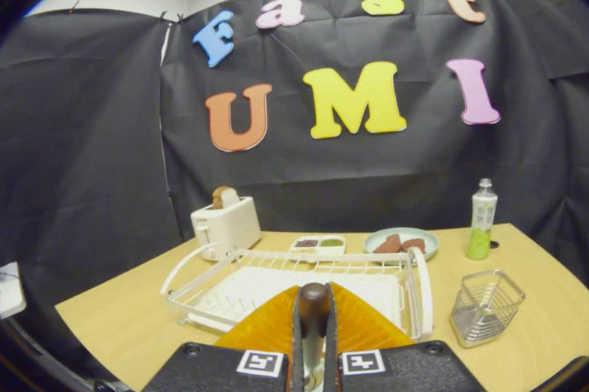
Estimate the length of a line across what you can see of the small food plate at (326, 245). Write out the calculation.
Real size ≈ 15.2 cm
Opposite edges: (292, 245), (345, 245)
Apparent size = 345 - 292 = 53 px
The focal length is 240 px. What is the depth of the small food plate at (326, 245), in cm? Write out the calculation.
Distance = focal length · real size / apparent size = 240 · 15.2 / 53 = 68.8 cm
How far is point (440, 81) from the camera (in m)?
0.713
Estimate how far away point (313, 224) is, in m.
0.921
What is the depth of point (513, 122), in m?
0.644
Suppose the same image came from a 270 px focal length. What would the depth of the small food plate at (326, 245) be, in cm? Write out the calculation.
Distance = focal length · real size / apparent size = 270 · 15.2 / 53 = 77.4 cm
